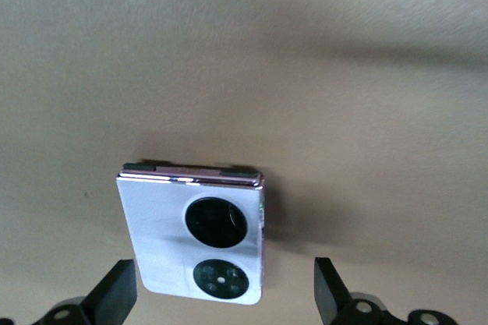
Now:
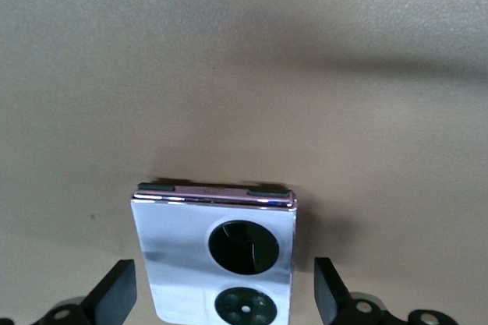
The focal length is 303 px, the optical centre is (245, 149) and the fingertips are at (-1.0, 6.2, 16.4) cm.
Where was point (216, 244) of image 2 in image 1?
[192, 219]
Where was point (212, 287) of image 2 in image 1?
[190, 259]
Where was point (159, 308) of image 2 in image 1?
[145, 278]
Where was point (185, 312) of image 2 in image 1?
[167, 282]
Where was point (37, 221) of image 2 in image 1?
[37, 198]
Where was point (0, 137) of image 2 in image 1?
[3, 121]
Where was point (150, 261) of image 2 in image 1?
[134, 234]
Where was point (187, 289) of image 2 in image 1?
[168, 261]
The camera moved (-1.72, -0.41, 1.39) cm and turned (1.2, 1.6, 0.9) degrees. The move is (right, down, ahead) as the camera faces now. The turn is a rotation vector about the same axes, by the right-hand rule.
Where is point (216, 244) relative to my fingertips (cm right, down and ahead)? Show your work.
In image 1: (192, 219)
Lens distortion: small
With the camera's turn undone = (192, 219) rotated by (-1.2, -1.6, -0.9) degrees = (184, 227)
Parallax in x = 184 - 216 = -32 px
Pixels from centre = 184 - 245 = -61 px
Depth = (focal length * move right - pixels from centre * move ahead) / parallax = (303 * (-1.72) - (-61) * 1.39) / (-32) = (-521.16 - (-84.79)) / (-32) = -436.37 / (-32) = 13.6 cm
Right of the camera = (x - centre x) * depth / focal length = (216 - 245) * 13.6 / 303 = -1.3 cm
Down from the camera = (y - centre y) * depth / focal length = (244 - 149) * 13.6 / 303 = 4.3 cm
Offset = (right, down, depth) - fingertips = (-1.3, 4.3, 13.6) - (-1.0, 6.2, 16.4) = (-0.3, -1.9, -2.8) cm
Between the fingers? no
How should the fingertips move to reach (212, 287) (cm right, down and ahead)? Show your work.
In image 1: (190, 259)
Lens distortion: small
With the camera's turn undone = (190, 259) rotated by (-1.2, -1.6, -0.9) degrees = (183, 268)
Parallax in x = 183 - 212 = -29 px
Pixels from centre = 183 - 245 = -62 px
Depth = (focal length * move right - pixels from centre * move ahead) / parallax = (303 * (-1.72) - (-62) * 1.39) / (-29) = (-521.16 - (-86.18)) / (-29) = -434.98 / (-29) = 15.0 cm
Right of the camera = (x - centre x) * depth / focal length = (212 - 245) * 15.0 / 303 = -1.6 cm
Down from the camera = (y - centre y) * depth / focal length = (287 - 149) * 15.0 / 303 = 6.8 cm
Offset = (right, down, depth) - fingertips = (-1.6, 6.8, 15.0) - (-1.0, 6.2, 16.4) = (-0.6, 0.6, -1.4) cm
Between the fingers? yes
